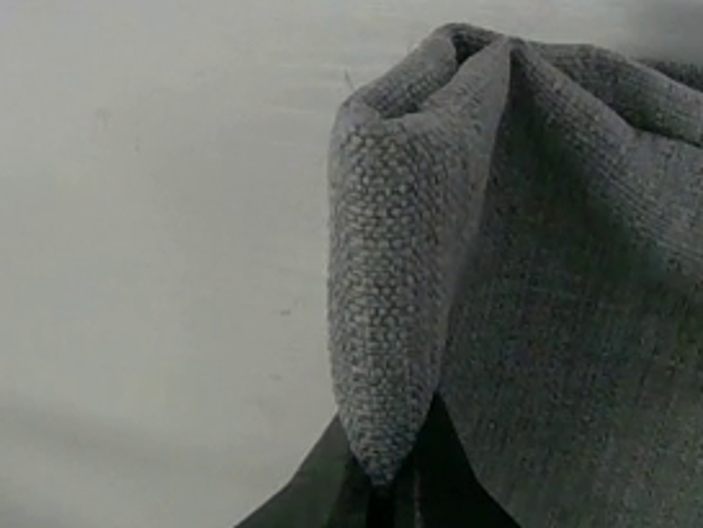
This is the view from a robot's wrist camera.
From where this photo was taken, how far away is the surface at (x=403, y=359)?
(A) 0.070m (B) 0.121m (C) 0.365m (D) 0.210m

B

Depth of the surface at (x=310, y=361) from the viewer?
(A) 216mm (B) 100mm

A

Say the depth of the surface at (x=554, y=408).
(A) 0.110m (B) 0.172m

B

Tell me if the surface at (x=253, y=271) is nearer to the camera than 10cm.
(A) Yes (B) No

B

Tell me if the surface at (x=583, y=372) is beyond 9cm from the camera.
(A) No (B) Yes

B

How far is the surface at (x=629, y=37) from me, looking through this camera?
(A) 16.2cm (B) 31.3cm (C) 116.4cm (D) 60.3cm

A

